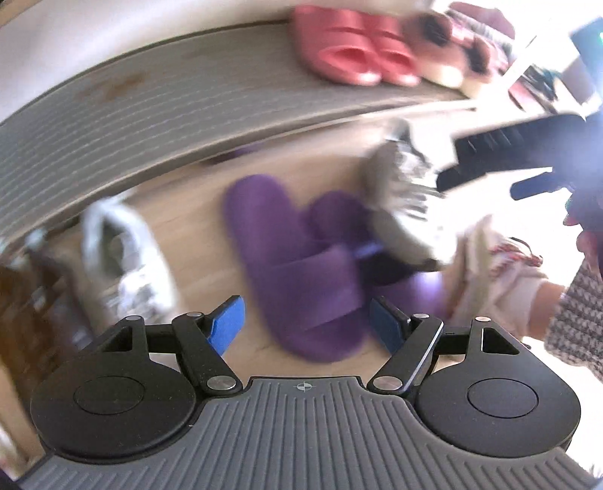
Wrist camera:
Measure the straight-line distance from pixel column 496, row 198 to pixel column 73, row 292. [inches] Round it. 26
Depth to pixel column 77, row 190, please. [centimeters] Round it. 25
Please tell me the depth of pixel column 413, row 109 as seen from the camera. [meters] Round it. 0.45
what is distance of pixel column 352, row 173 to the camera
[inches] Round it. 15
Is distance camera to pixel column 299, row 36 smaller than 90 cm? yes
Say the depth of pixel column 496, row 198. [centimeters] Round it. 45
